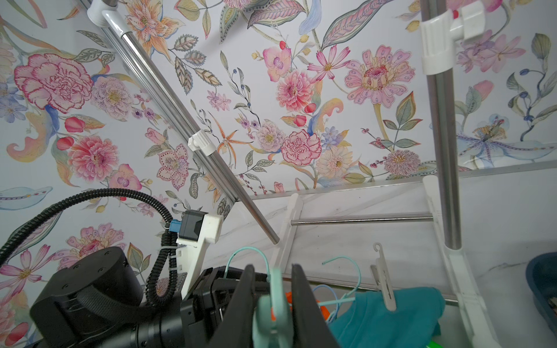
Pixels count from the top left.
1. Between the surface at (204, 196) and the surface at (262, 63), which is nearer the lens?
The surface at (262, 63).
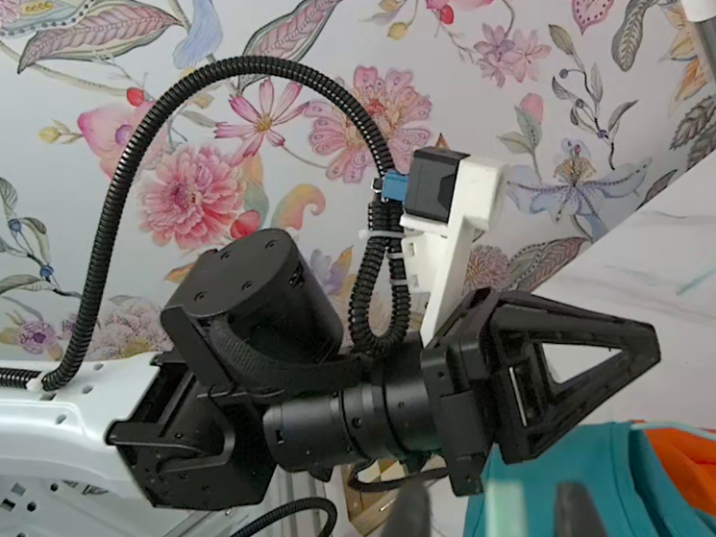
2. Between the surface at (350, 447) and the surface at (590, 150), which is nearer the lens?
The surface at (350, 447).
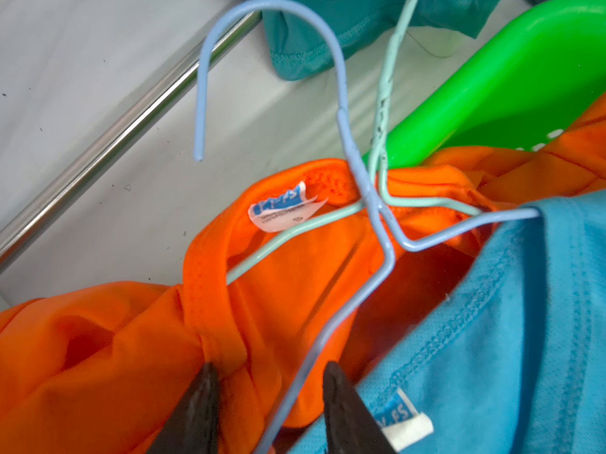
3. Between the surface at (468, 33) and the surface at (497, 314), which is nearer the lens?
The surface at (497, 314).
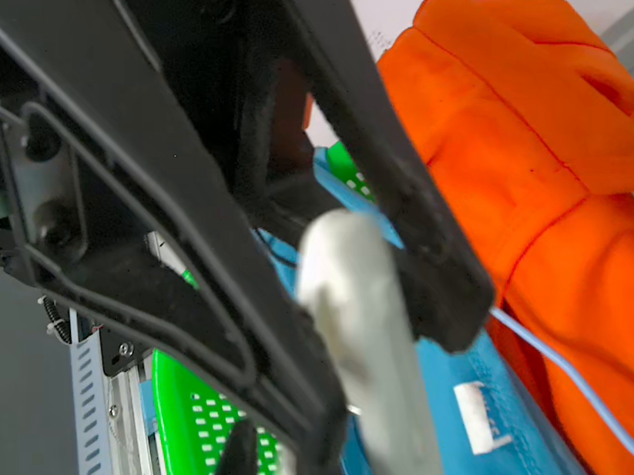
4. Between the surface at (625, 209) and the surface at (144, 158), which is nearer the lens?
The surface at (144, 158).
